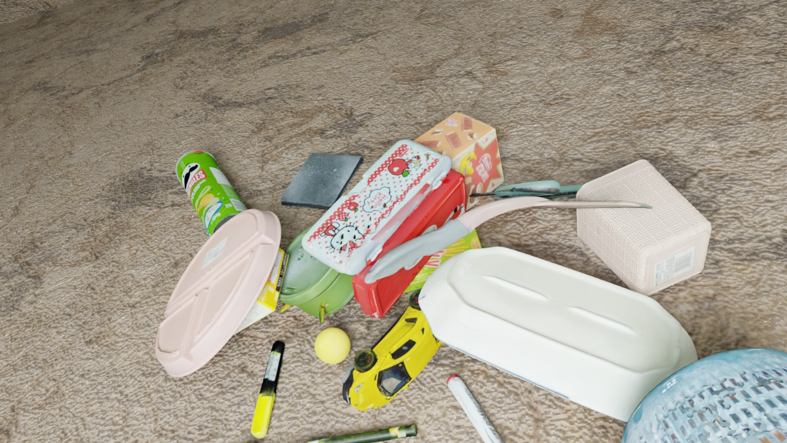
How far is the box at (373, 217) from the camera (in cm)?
66.2
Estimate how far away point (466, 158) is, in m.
0.729
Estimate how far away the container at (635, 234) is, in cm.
60.3
